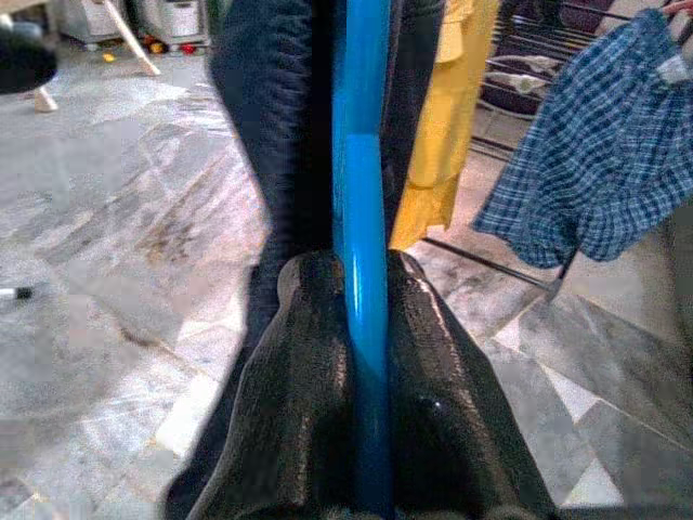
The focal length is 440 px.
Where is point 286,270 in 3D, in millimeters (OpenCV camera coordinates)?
(-12, 3, 85)

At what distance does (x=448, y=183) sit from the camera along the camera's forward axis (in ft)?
3.128

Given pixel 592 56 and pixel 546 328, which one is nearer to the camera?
pixel 592 56

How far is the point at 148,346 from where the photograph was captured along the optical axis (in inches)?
36.82

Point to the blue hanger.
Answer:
(363, 163)

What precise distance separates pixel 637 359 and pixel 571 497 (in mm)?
447

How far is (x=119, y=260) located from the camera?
110.2 cm

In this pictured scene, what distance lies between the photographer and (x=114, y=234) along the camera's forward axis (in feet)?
3.836

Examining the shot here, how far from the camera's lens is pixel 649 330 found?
1.144m

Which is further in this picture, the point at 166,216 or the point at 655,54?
the point at 166,216

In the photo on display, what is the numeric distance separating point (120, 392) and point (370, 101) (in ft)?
3.086

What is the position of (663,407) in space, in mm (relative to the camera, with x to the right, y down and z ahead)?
(698, 337, 968)

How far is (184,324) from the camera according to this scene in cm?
98.6

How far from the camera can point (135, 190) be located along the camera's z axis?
52.16 inches

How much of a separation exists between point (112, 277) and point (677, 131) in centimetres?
116.1

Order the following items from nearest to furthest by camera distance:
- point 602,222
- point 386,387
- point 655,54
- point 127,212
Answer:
point 386,387 < point 655,54 < point 602,222 < point 127,212

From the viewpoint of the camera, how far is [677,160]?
2.207ft

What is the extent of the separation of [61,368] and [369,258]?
101.7cm
